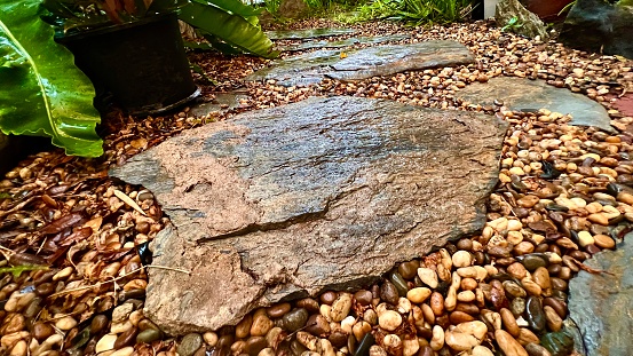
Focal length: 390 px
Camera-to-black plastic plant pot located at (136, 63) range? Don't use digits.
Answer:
Sixty-eight centimetres.
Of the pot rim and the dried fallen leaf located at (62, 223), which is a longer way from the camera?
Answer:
The pot rim.
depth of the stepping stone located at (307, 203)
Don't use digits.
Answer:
Forty-eight centimetres.
